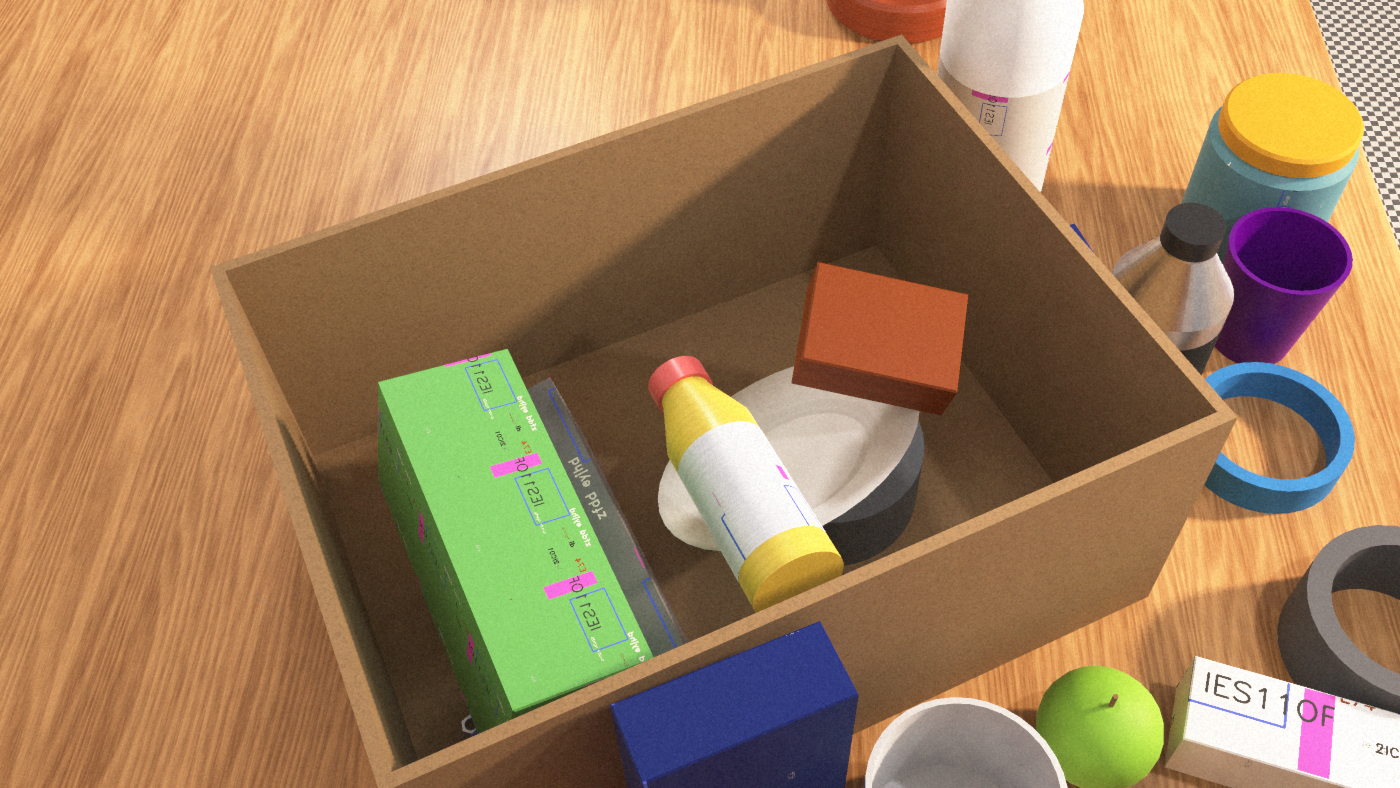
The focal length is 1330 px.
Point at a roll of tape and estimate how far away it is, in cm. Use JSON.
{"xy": [1306, 405], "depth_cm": 79.4}
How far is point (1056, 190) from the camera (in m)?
0.921
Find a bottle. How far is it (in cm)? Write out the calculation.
Pixel: (741, 488)
Endpoints: (694, 502), (776, 455)
Size in pixels = √((776 - 694)² + (502 - 455)²) = 95 px
Real size ≈ 4.4 cm
Distance = focal length · real size / size in pixels = 1330 · 4.4 / 95 = 61.6 cm
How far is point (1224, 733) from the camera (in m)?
0.647
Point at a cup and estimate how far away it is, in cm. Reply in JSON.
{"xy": [1281, 262], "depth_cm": 81.8}
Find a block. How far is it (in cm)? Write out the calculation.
Pixel: (881, 339)
Endpoints: (802, 322), (960, 356)
Size in pixels = √((960 - 802)² + (356 - 322)²) = 162 px
Real size ≈ 7.9 cm
Distance = focal length · real size / size in pixels = 1330 · 7.9 / 162 = 64.9 cm
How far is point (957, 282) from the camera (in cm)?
79.8
